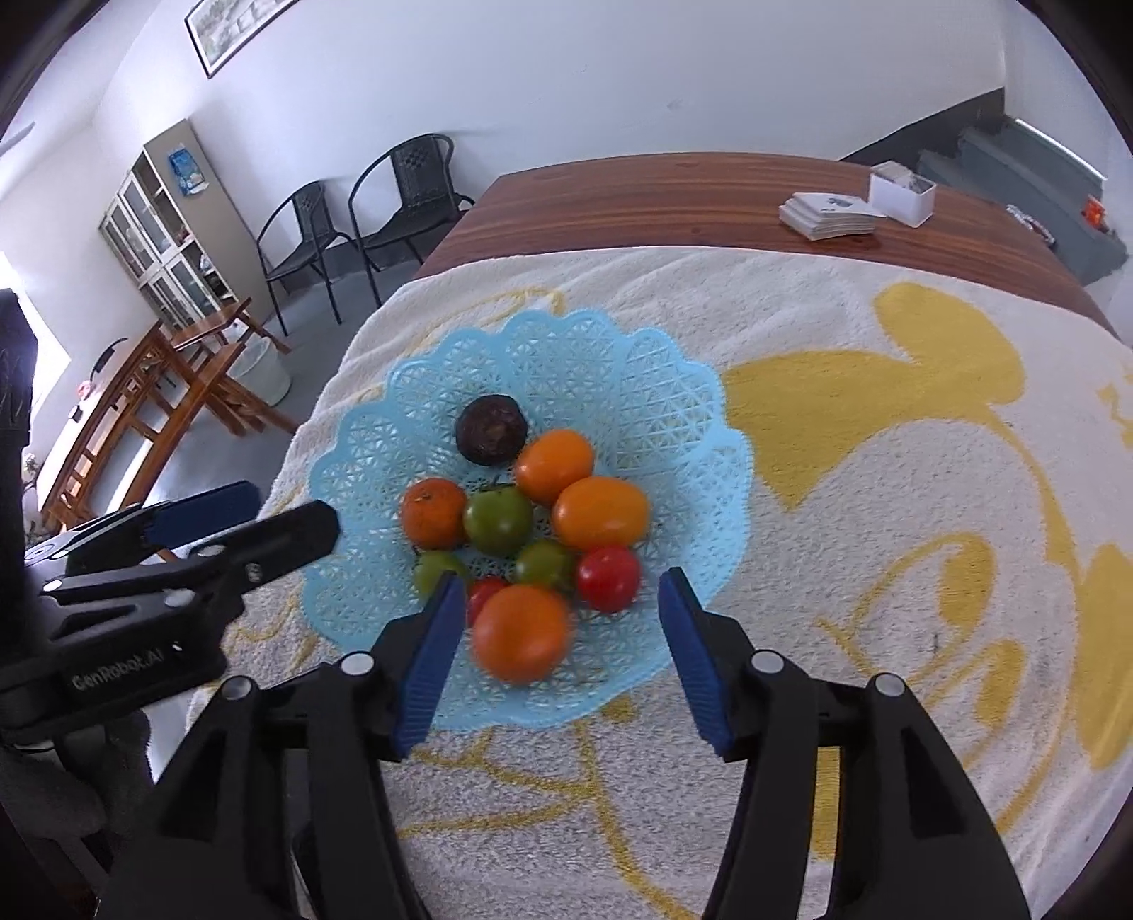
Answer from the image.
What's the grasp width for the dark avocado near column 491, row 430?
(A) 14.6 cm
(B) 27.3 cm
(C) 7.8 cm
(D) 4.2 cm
D
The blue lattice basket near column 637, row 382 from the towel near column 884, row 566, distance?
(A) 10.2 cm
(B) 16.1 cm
B
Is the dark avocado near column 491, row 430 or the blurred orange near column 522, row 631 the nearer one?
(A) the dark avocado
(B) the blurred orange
B
